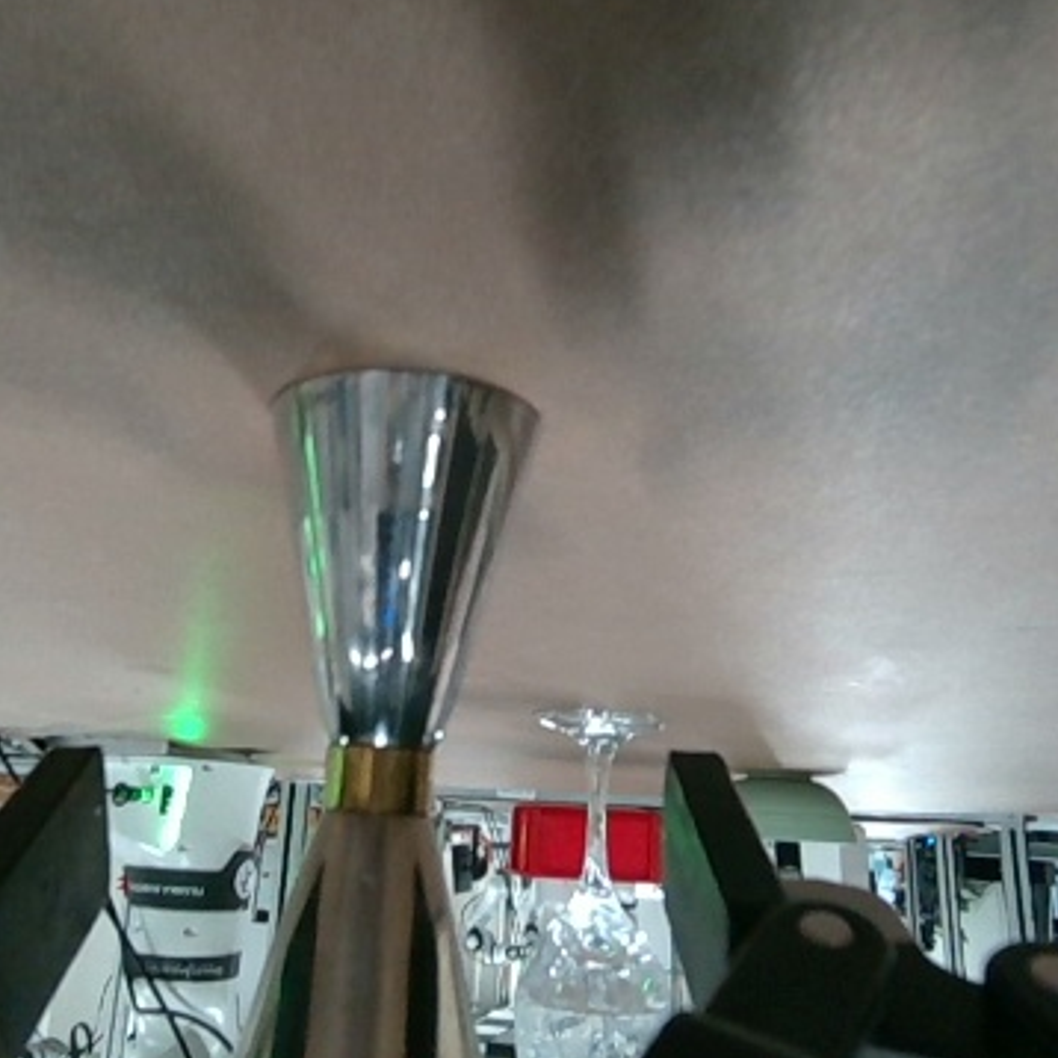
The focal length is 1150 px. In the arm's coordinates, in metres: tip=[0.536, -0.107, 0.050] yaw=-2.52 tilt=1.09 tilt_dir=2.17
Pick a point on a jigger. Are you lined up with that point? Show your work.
Jigger: pixel (403, 539)
Going straight down, the gripper lands at: (404, 446)
Error right in the picture ≈ 0.002 m
Error up in the picture ≈ 0.021 m (measured parallel to the ground, though from here the point appears below the landing spot)
Picture right, in the arm's axes = (cos(yaw), sin(yaw)) = (cos(-2.52), sin(-2.52)) = (-0.813, -0.582)
Picture up, in the arm's axes = (-sin(yaw), cos(yaw)) = (0.582, -0.813)
Move = error right × picture right + error up × picture up = 0.002 × (-0.813, -0.582) + 0.021 × (0.582, -0.813) = (0.011, -0.018) m
New position = tip + move = (0.536, -0.107) + (0.011, -0.018) = (0.547, -0.125) m
Distance to move = √(0.011² + (-0.018)²) = 0.021 m
Lined up (within 0.02 m)? 0.021 ≥ 0.02, so no
